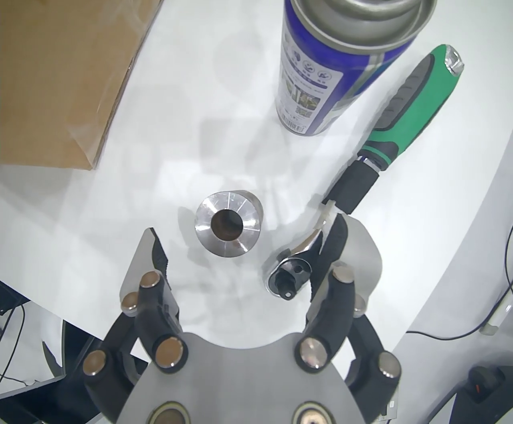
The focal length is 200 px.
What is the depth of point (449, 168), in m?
0.136
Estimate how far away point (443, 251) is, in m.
0.146
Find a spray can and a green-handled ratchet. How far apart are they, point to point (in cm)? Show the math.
Spray can: pixel (337, 46), depth: about 5.1 cm
Green-handled ratchet: pixel (425, 92), depth: about 10.5 cm
Gap across the image: about 8.4 cm
Depth gap = 10.5 - 5.1 = 5.4 cm
Distance = sqrt(gap across the image^2 + depth gap^2) = sqrt(8.4^2 + 5.4^2) = 10.0 cm
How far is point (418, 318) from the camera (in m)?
0.774
